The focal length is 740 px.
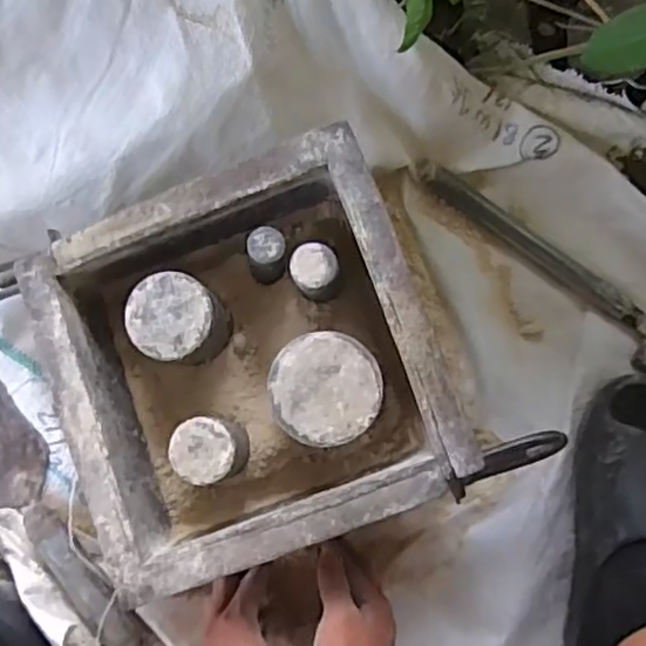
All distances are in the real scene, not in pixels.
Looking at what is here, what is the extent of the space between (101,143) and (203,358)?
17.9 centimetres

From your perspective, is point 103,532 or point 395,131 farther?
point 395,131

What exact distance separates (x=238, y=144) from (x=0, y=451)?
309mm

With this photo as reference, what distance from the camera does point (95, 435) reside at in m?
0.482

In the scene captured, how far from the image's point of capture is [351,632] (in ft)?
1.570

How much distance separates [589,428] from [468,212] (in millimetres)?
193

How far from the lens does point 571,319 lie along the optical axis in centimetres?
59.4

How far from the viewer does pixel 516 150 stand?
0.592m

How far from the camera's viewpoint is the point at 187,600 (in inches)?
22.01

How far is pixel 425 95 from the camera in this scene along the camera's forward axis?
0.563 meters

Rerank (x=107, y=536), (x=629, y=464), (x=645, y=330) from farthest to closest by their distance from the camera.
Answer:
(x=645, y=330) → (x=629, y=464) → (x=107, y=536)

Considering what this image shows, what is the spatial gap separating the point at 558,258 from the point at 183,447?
0.328 metres

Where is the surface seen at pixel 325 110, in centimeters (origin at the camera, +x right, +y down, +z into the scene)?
(0.2, -16.5, 57.3)

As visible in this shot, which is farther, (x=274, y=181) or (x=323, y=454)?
(x=323, y=454)

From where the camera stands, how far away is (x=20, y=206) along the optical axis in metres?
0.567

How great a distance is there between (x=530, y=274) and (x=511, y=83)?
15.5 cm

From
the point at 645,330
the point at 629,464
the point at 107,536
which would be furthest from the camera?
the point at 645,330

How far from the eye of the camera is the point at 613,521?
1.703ft

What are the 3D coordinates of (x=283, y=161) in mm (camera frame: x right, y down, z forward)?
(-26, -105, 479)

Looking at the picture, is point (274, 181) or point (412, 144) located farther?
point (412, 144)

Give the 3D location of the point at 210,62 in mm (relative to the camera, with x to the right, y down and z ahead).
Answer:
(-81, -187, 525)

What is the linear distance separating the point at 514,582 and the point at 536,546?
0.030m

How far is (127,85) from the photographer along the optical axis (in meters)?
0.541
